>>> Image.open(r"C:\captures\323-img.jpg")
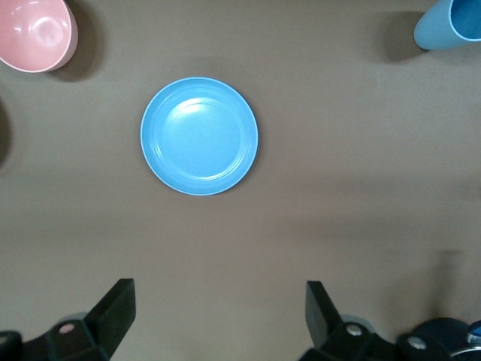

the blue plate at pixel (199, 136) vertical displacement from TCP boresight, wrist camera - 9.8cm up
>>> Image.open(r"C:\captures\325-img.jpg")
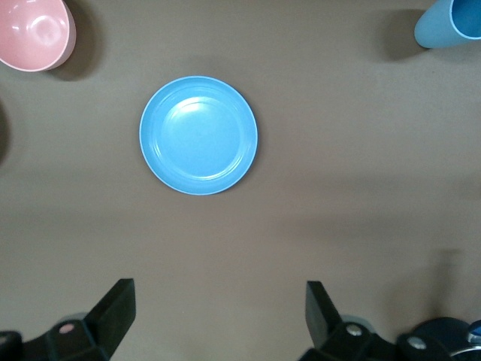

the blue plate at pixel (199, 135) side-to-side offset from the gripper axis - 6.0cm to the left
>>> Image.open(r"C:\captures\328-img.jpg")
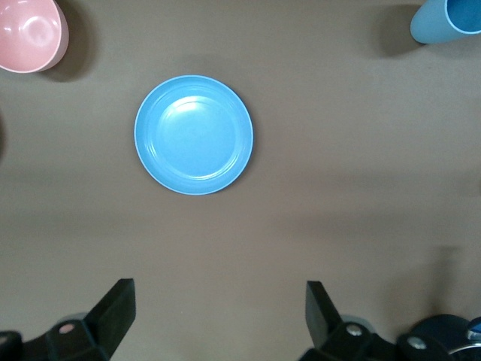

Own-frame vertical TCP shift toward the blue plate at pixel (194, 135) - up
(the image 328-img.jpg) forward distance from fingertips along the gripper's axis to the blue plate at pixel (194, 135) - 35.3cm
